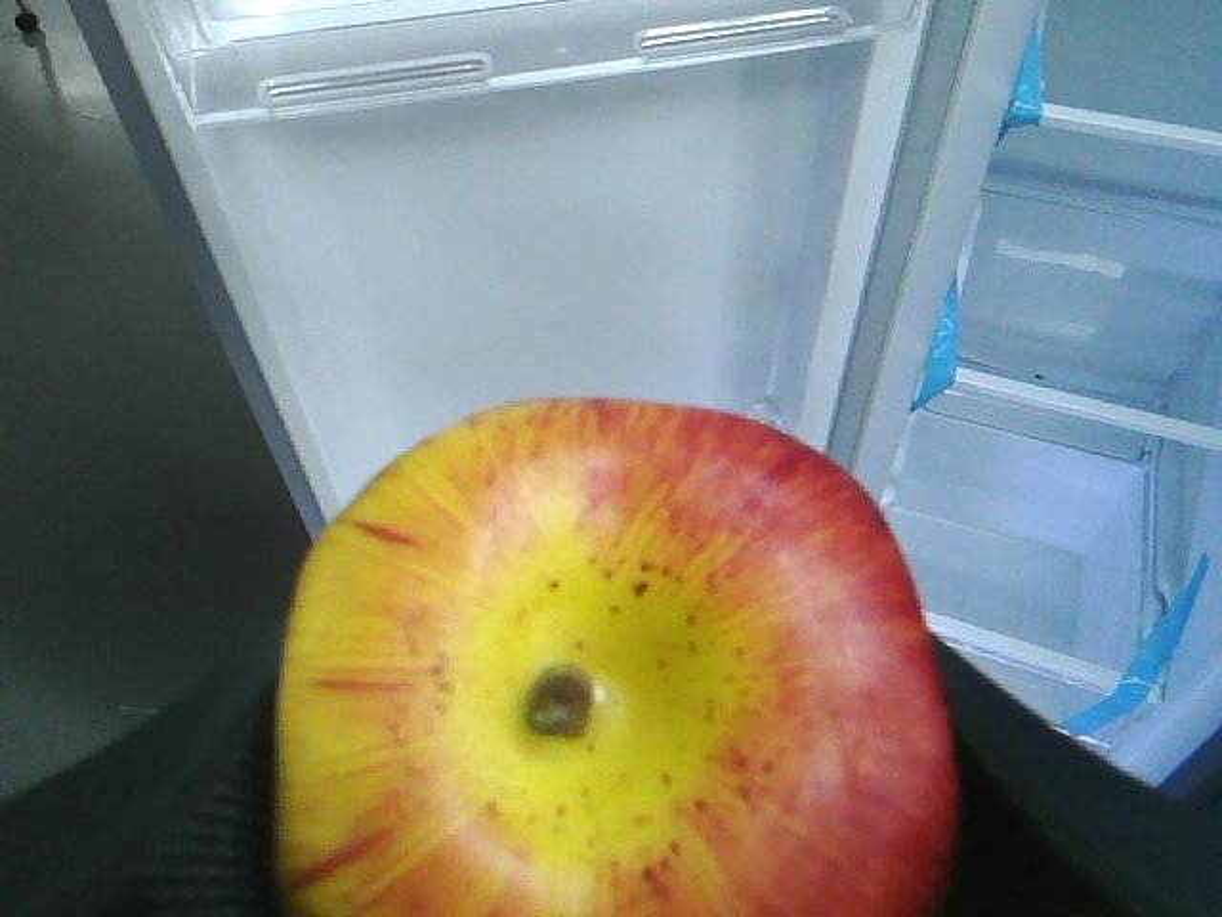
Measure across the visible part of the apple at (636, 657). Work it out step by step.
Real size ~ 6.0 cm
Edges: (283, 657), (932, 657)
Size in the image = 932 - 283 = 649 px
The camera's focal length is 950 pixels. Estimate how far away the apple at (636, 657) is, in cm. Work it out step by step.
Depth = focal length * real size / size in the image = 950 * 6.0 / 649 = 8.8 cm
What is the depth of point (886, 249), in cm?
52.5
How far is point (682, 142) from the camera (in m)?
0.46
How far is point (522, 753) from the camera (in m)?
0.10
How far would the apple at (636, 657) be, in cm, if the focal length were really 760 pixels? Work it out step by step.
Depth = focal length * real size / size in the image = 760 * 6.0 / 649 = 7.0 cm
